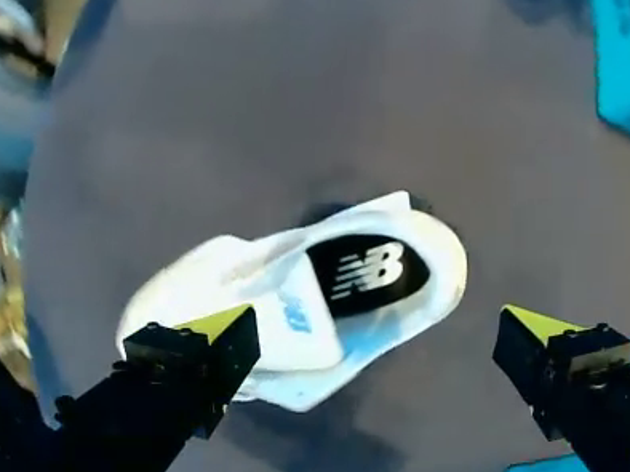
**Question:** If I'm looking through this camera, how far away is pixel x=309, y=208, in cm? Reply in plain English.
**Answer:** Maybe 27.8 centimetres.

**Question:** If I'm looking through this camera, how far away is pixel x=555, y=405, in cm? Reply in plain English.
**Answer:** Maybe 5.8 centimetres.

**Question:** If I'm looking through this camera, how far away is pixel x=114, y=304, in cm? Reply in plain English.
**Answer:** Maybe 30.6 centimetres.

**Question:** If I'm looking through this camera, how far away is pixel x=136, y=76, in cm? Reply in plain English.
**Answer:** Maybe 28.8 centimetres.

